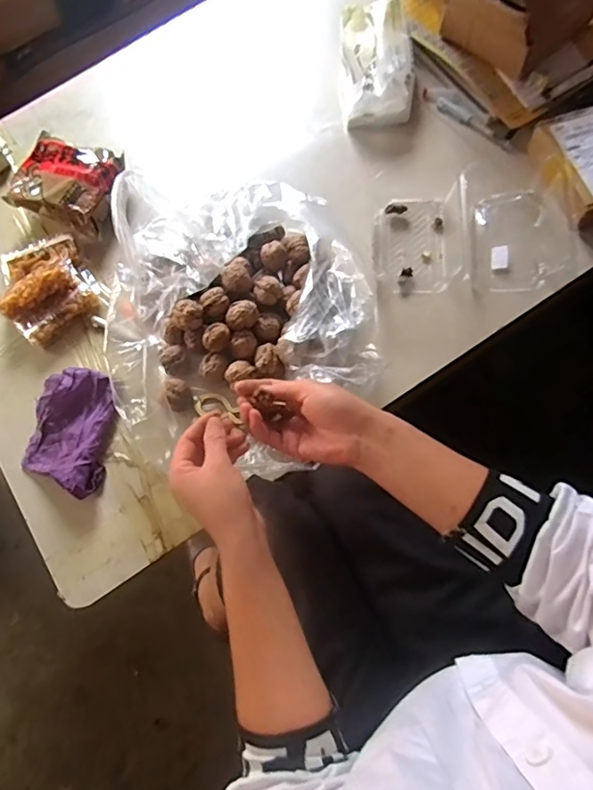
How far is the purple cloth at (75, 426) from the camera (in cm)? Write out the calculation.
Endpoints: (92, 369), (61, 488)
True size ≈ 16.1 cm
Size in pixels = √((92 − 61)² + (488 − 369)²) = 123 px
Focal length ≈ 510 px
Distance = focal length × true size / size in pixels = 510 × 16.1 / 123 = 66.8 cm
